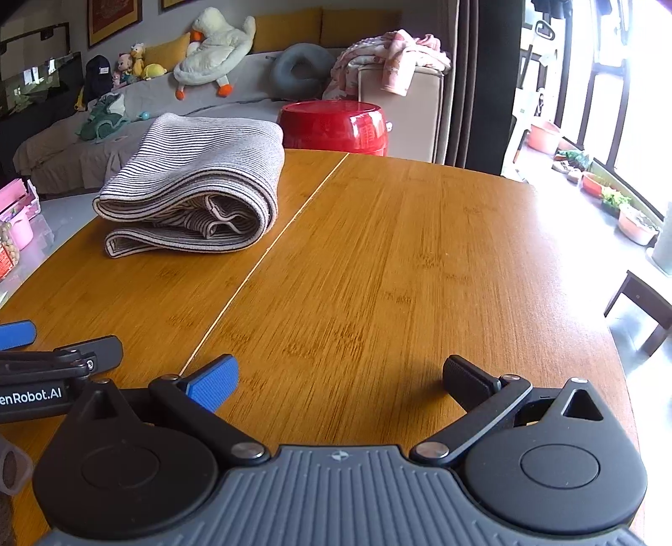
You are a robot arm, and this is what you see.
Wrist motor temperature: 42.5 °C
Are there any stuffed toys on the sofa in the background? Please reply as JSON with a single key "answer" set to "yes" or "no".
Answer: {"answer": "yes"}
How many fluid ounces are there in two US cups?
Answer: 16 fluid ounces
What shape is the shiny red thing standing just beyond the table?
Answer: Round, like a short drum
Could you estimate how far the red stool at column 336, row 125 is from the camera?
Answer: 573 mm.
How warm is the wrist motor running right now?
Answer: The wrist motor is at 42.5 °C.
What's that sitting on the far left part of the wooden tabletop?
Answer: It's a folded striped cloth.
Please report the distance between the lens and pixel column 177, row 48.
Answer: 1344 mm.
